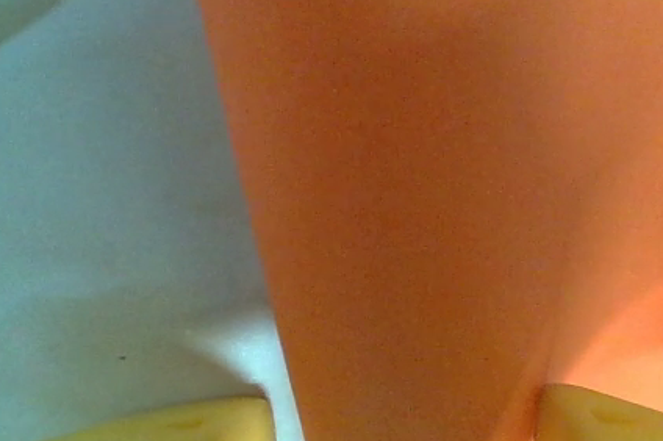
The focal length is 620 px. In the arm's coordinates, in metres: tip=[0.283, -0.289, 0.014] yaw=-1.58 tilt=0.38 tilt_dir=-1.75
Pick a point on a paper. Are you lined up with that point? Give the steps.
Paper: at (527, 121)
Where the gripper would land: (392, 403)
Offset right in the picture ≈ 0.019 m
Offset up in the picture ≈ 0.045 m
Picture right, in the arm's axes = (cos(yaw), sin(yaw)) = (cos(-1.58), sin(-1.58)) = (-0.009, -1.000)
Picture up, in the arm's axes = (-sin(yaw), cos(yaw)) = (1.000, -0.009)
Move = offset right · picture right + offset up · picture up = 0.019 · (-0.009, -1.000) + 0.045 · (1.000, -0.009) = (0.045, -0.019) m
Target = tip + move = (0.283, -0.289) + (0.045, -0.019) = (0.328, -0.308) m
Distance to move = √(0.045² + (-0.019)²) = 0.049 m
Lined up (within 0.02 m)? 0.049 ≥ 0.02, so no
